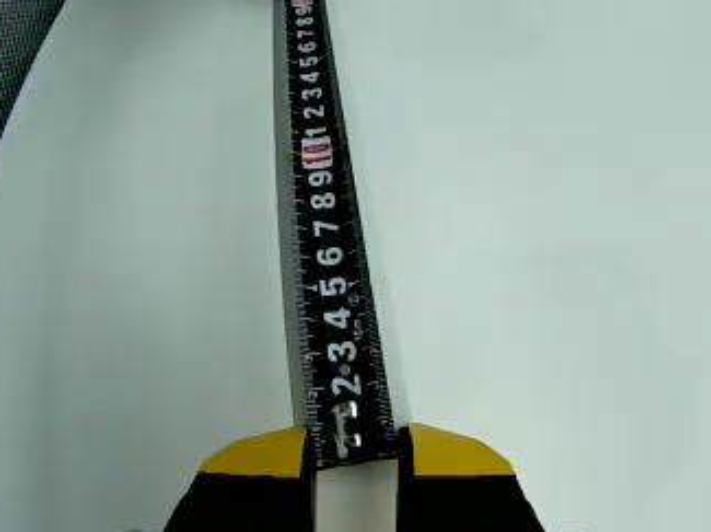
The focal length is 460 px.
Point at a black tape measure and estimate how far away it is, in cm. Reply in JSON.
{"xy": [335, 333], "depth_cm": 12.9}
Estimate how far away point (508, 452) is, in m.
0.12
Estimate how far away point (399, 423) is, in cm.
12.8
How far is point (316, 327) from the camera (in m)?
0.13
